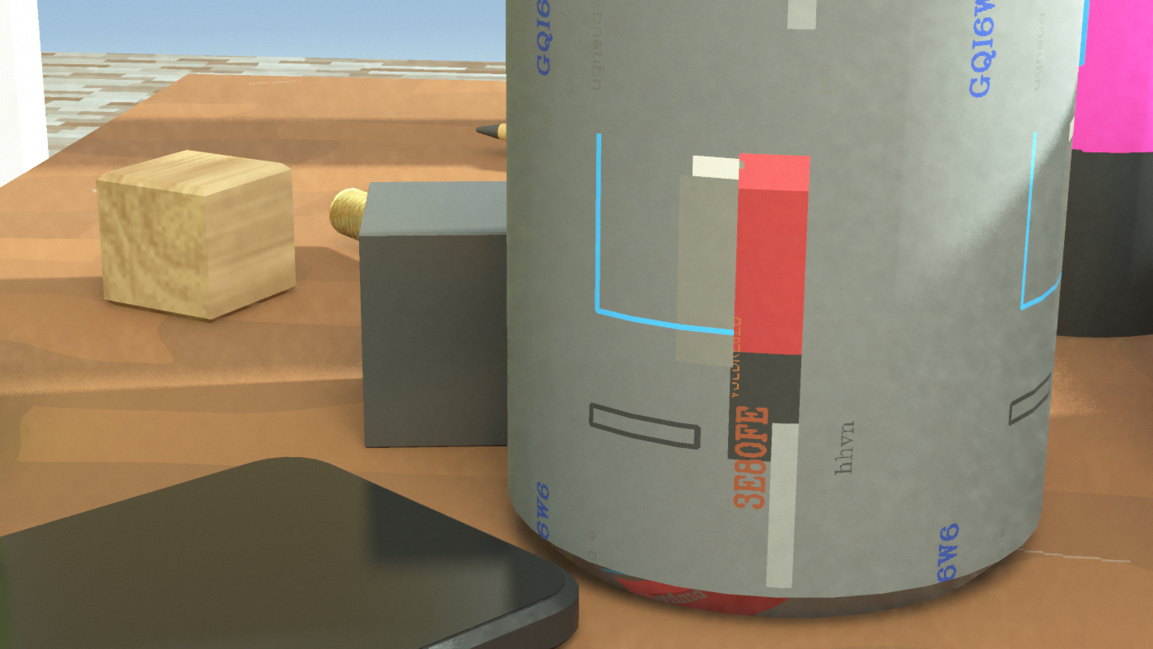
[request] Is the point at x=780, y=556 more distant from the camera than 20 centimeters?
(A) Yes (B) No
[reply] A
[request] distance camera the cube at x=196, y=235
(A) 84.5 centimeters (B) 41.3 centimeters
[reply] B
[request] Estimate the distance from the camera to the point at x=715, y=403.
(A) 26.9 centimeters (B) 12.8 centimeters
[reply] A
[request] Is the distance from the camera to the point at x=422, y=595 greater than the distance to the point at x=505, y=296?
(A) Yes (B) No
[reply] B
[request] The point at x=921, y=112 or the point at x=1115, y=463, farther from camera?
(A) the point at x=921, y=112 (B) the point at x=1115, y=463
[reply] B
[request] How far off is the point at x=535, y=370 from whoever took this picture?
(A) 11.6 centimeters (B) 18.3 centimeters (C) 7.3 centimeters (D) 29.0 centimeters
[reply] D
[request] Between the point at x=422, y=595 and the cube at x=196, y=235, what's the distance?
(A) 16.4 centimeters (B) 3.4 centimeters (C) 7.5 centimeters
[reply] A
